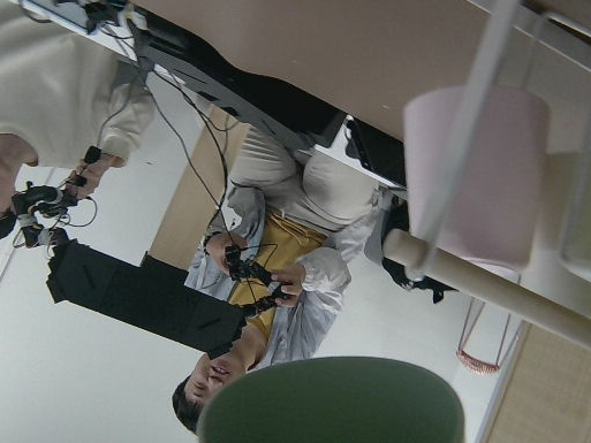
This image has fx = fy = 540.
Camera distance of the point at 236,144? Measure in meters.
Its depth is about 1.162 m.
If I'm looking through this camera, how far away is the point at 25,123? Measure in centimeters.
Roughly 148.5 cm from the viewpoint.
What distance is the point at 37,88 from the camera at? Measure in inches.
Looks like 58.6 in.
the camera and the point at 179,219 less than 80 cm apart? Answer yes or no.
No
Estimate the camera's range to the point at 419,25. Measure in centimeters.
Maybe 38.2 cm.
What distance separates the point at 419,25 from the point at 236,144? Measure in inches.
The distance is about 31.9 in.
